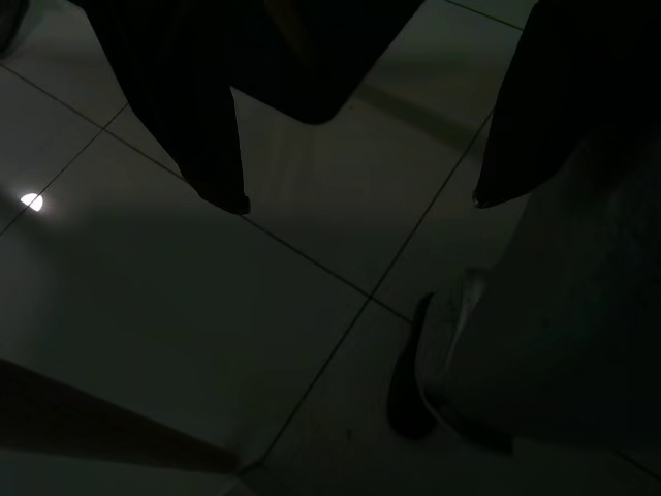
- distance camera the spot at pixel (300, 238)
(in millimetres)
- 637 mm
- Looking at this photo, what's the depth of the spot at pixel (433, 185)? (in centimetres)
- 63.9 cm
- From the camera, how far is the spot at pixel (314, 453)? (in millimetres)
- 530 mm
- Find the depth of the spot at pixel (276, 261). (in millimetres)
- 627 mm
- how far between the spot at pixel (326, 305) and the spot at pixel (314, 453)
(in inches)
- 7.7 in
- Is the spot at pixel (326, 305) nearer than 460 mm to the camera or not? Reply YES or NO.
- NO
